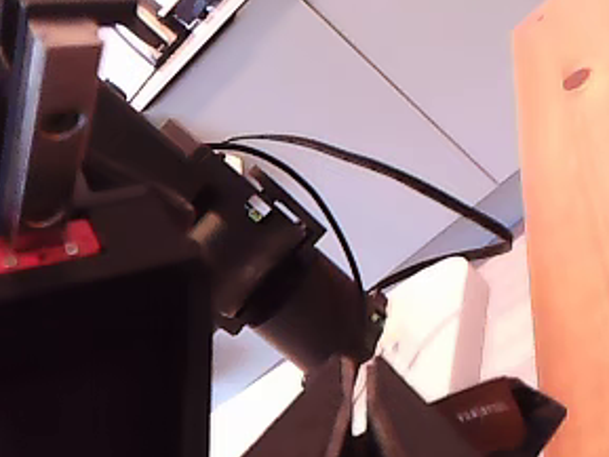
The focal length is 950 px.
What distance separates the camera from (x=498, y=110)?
218.7 cm

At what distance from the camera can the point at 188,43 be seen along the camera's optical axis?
222.3cm

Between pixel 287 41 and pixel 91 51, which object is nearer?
pixel 91 51

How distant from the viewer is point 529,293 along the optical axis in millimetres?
510

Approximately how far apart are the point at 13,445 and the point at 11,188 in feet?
0.131

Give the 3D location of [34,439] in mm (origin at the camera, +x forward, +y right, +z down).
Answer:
(155, -43, 33)

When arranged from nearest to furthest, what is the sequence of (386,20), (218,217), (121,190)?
(121,190) → (218,217) → (386,20)

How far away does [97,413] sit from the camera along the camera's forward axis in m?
0.163

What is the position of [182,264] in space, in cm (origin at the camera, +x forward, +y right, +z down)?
(16.1, -2.0, 0.6)

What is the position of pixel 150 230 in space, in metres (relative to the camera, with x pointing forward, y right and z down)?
(0.164, -0.026, 0.000)

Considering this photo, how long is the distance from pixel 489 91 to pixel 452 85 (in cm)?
8.8

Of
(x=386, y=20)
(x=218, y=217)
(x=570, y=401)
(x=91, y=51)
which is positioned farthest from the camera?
(x=386, y=20)

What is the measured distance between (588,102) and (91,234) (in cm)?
52.1

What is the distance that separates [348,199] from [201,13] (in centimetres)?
58.0

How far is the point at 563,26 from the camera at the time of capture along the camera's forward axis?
77.2cm

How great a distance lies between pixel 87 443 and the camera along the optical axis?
16.0 cm

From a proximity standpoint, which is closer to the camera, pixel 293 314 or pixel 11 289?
pixel 11 289

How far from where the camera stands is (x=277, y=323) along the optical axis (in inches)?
21.12

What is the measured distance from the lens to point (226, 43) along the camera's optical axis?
7.272 feet

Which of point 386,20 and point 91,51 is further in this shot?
point 386,20

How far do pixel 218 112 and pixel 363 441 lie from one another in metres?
2.205

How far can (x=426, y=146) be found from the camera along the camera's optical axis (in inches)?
88.57
